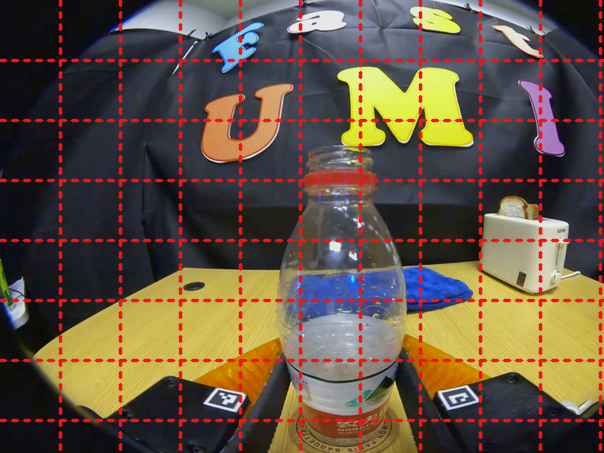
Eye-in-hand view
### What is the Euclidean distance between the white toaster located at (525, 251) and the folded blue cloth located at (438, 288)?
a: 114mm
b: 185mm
b: 185mm

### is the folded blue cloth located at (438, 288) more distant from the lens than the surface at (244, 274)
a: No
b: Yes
a: No

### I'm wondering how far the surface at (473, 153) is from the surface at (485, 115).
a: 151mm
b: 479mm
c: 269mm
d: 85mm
a: 151mm

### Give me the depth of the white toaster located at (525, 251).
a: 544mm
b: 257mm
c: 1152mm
b: 257mm

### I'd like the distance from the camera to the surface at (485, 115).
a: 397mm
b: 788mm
a: 397mm

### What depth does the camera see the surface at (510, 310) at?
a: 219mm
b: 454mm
a: 219mm

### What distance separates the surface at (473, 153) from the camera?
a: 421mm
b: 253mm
a: 421mm

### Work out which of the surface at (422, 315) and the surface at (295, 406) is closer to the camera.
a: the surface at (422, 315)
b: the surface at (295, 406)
b: the surface at (295, 406)

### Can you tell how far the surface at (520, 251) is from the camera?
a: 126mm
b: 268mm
b: 268mm

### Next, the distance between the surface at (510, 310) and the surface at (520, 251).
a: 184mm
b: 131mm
b: 131mm

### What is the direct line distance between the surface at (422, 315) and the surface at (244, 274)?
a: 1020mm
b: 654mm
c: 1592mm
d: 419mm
d: 419mm

